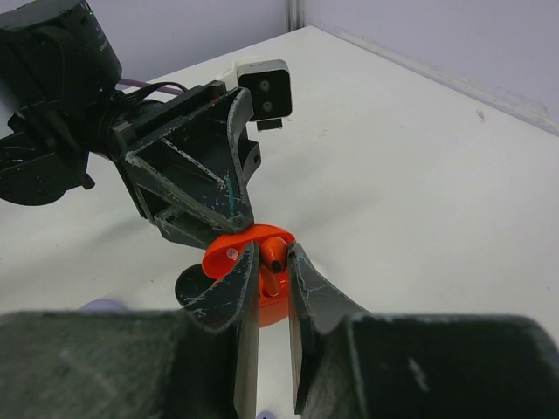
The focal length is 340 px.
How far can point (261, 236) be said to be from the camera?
6.43 inches

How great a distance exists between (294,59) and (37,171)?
0.533 m

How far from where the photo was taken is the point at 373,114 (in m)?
0.527

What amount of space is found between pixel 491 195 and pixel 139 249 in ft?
1.355

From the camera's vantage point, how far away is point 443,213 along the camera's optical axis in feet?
1.280

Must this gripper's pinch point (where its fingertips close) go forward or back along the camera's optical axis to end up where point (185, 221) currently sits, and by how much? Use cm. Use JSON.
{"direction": "forward", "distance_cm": 5.7}

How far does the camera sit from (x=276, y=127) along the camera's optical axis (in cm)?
30.6

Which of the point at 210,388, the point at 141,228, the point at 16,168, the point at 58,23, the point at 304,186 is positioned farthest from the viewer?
the point at 304,186

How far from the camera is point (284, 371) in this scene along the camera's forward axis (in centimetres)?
28.3

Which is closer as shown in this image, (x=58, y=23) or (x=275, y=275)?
(x=275, y=275)

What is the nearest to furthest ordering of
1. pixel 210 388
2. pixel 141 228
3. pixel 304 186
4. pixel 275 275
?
pixel 210 388 → pixel 275 275 → pixel 141 228 → pixel 304 186

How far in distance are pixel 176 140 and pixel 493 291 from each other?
1.033ft

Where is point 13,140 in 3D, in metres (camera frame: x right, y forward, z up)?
(-0.186, 0.236, 0.049)

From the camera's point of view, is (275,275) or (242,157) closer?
(275,275)

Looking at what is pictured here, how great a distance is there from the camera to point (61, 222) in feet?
1.335

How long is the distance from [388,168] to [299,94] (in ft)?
0.723

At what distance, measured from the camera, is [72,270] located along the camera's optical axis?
1.182 ft

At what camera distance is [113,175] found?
460 millimetres

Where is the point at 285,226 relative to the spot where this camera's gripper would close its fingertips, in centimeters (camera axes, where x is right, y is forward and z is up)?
(0.8, 23.8, -0.1)

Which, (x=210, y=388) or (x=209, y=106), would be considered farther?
(x=209, y=106)

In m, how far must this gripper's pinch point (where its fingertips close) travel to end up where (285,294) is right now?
0.029

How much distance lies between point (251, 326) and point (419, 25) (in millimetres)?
637

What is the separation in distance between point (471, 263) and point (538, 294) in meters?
0.061

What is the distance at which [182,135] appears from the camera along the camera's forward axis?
0.682ft

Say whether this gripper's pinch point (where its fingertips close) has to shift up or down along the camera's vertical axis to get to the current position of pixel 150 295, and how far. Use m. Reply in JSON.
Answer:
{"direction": "down", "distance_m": 0.067}

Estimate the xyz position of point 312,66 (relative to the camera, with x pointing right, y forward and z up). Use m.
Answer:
(0.062, 0.640, 0.271)

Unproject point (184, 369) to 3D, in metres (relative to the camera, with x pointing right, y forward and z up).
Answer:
(-0.010, 0.037, -0.017)
